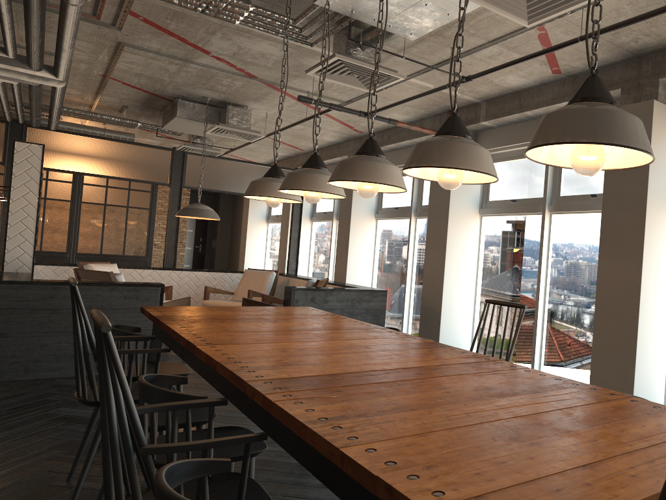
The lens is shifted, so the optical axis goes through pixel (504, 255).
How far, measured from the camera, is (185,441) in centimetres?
212

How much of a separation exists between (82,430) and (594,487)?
3.73 metres

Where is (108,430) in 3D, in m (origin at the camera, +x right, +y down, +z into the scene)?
(-1.03, 0.45, 1.40)

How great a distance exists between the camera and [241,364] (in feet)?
6.83

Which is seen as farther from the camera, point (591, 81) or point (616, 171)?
point (616, 171)

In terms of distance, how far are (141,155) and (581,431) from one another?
9353mm

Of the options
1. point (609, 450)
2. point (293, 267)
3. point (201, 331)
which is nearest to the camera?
point (609, 450)

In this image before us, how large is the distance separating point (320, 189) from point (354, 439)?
6.07 feet

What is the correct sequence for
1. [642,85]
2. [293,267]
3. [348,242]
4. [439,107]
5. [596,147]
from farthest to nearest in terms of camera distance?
1. [293,267]
2. [348,242]
3. [439,107]
4. [642,85]
5. [596,147]

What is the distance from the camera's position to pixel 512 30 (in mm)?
4295

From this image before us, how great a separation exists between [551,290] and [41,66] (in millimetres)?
5226

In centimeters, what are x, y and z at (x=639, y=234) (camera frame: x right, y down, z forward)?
(110, -18, 443)

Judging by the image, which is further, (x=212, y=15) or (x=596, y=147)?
(x=212, y=15)

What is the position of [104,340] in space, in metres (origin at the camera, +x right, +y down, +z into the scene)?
(-1.00, 0.21, 1.35)

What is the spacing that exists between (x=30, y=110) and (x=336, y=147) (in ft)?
13.1

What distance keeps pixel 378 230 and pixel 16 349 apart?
16.5ft

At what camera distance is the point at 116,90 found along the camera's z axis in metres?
6.90

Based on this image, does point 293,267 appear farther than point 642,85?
Yes

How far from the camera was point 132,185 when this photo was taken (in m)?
9.28

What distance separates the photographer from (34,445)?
314 cm

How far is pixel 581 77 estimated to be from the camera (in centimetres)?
516

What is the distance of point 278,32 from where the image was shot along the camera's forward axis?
4210 millimetres

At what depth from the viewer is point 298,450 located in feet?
5.09
